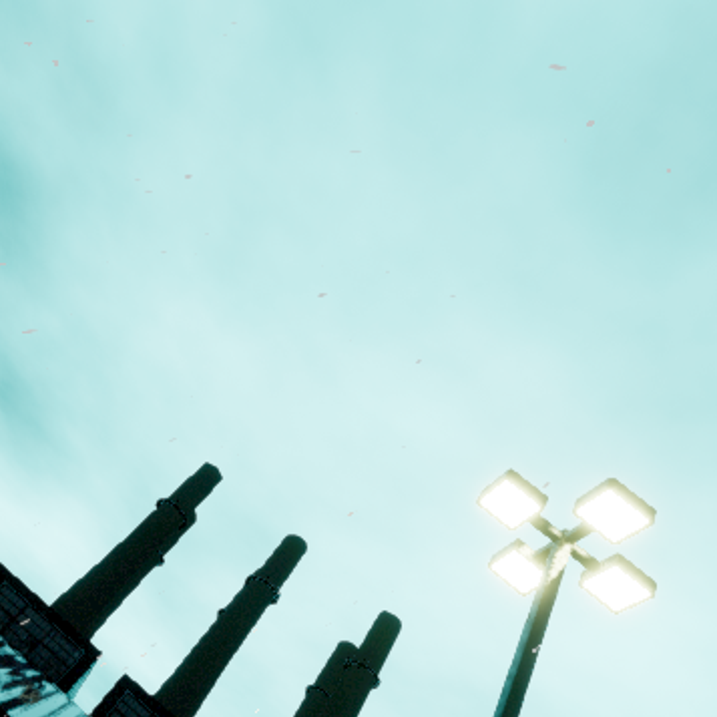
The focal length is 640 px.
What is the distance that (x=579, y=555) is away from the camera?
8.99 meters

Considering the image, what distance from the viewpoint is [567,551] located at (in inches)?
348

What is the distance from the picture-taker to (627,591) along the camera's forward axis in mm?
8894

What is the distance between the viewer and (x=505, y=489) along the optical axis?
8959 millimetres

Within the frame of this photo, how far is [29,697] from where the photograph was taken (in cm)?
1397

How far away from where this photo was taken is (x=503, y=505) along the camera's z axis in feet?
29.8

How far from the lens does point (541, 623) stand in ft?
25.6

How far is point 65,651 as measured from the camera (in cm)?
2076
